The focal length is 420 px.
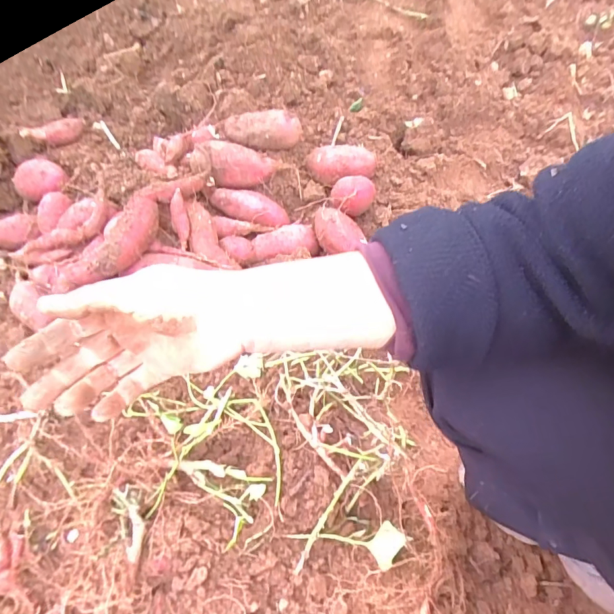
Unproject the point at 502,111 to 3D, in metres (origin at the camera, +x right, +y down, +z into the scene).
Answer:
(0.485, -0.487, 1.054)

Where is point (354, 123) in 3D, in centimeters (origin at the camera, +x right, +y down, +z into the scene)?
(10.7, -41.0, 94.9)

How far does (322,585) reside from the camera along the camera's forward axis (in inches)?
21.53

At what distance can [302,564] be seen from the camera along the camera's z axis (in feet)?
1.79

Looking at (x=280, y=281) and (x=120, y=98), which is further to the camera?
(x=120, y=98)

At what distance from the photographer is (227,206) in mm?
793

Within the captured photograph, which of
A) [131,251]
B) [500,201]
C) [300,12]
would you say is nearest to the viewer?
[500,201]

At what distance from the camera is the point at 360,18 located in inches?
51.09

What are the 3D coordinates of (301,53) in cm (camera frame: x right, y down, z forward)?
(-1.4, -63.6, 106.1)

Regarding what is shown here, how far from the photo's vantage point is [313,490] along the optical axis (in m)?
0.58

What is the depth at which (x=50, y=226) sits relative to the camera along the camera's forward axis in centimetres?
76.1

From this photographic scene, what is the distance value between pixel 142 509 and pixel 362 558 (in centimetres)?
29.5

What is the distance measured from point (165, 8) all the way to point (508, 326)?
1.34m

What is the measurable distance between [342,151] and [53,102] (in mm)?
710

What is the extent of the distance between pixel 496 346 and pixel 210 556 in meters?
0.44

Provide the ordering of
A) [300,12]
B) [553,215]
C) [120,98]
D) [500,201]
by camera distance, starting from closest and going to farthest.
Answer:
[553,215] < [500,201] < [120,98] < [300,12]

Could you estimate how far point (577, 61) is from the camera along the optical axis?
115.6cm

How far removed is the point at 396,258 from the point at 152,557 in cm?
46.7

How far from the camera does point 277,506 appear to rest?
558 millimetres

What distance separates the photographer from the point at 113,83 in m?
1.03

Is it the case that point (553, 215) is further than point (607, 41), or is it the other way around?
point (607, 41)

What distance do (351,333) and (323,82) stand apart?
0.96 metres

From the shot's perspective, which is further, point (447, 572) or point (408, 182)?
point (408, 182)
